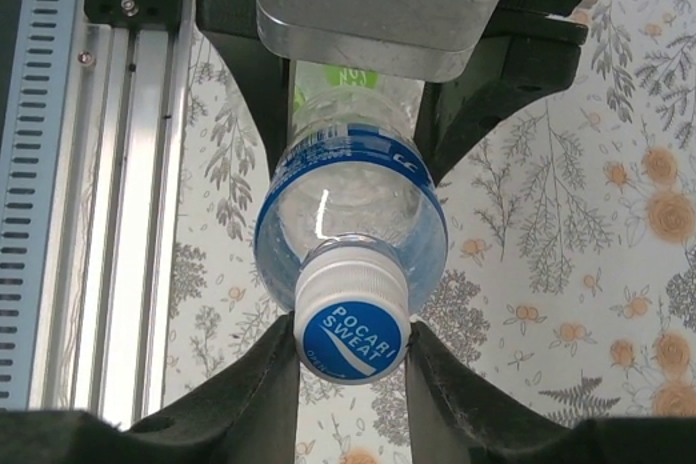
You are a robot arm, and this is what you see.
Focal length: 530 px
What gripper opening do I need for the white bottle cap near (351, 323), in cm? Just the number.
2.8
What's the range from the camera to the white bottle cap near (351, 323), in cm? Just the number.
12.8
